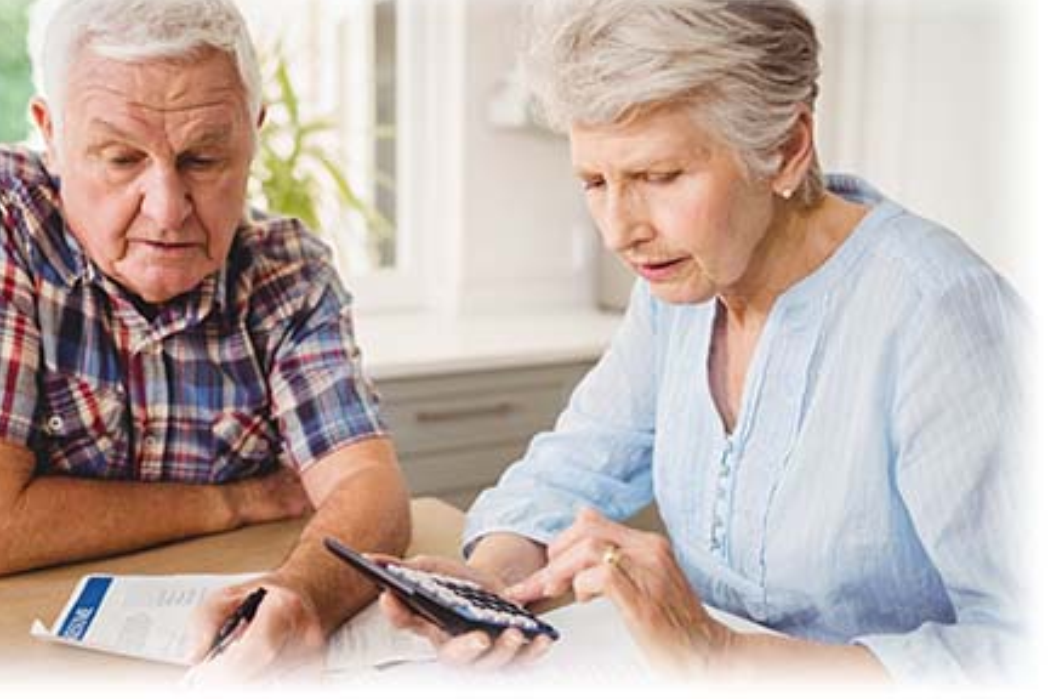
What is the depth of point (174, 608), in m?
1.17
